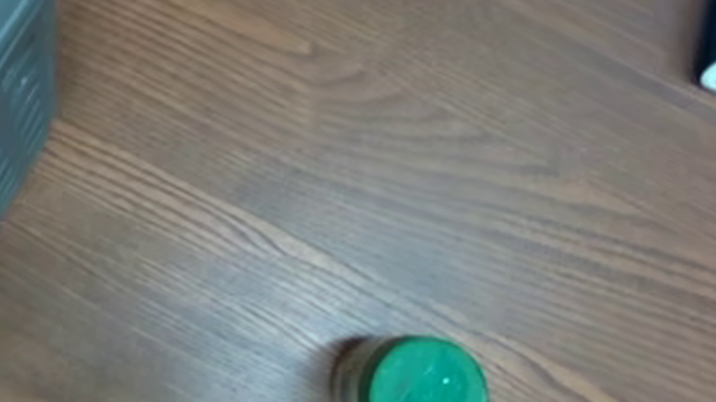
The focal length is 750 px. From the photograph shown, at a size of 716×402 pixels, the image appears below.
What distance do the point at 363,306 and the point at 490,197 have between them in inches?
4.49

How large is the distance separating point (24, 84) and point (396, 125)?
0.26 meters

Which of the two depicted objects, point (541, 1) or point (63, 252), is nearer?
point (63, 252)

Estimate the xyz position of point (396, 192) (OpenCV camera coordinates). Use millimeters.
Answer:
(23, -4, 509)

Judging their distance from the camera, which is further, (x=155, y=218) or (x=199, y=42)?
(x=199, y=42)

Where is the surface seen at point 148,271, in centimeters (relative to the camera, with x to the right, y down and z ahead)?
(-13.1, 4.4, 45.5)

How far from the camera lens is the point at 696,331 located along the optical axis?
0.55m

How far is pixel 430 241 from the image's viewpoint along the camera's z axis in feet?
1.67

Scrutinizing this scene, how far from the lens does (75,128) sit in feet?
1.51

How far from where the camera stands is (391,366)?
39.8 cm

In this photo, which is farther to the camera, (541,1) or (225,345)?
(541,1)

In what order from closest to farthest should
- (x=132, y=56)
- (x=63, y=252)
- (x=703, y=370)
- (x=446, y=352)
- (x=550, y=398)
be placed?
(x=446, y=352) < (x=63, y=252) < (x=132, y=56) < (x=550, y=398) < (x=703, y=370)

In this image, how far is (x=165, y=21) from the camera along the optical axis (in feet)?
1.60

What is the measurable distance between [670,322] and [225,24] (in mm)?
358

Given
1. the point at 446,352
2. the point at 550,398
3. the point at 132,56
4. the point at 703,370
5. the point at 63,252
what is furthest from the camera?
the point at 703,370

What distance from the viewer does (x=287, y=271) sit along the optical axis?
479mm

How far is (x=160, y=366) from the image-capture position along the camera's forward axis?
446 millimetres

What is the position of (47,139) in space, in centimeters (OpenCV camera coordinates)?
(-19.6, -4.0, 45.3)

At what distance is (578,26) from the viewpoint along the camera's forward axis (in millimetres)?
568

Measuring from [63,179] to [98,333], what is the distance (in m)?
0.10

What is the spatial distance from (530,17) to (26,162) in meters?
0.35

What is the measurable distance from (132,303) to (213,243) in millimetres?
64

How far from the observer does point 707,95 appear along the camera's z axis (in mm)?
584
